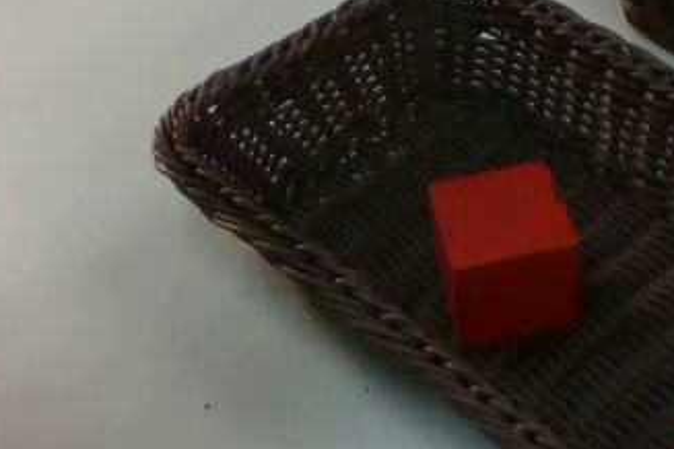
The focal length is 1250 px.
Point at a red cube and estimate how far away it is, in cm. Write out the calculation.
Position in the image: (508, 237)
Endpoints: (492, 172), (526, 336)
Size in the image = √((526 - 492)² + (336 - 172)²) = 167 px
Actual size ≈ 6.7 cm
Distance from the camera = focal length × actual size / size in the image = 1250 × 6.7 / 167 = 50.1 cm
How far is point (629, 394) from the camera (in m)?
0.49
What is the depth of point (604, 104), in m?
0.57
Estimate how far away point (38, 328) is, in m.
0.54
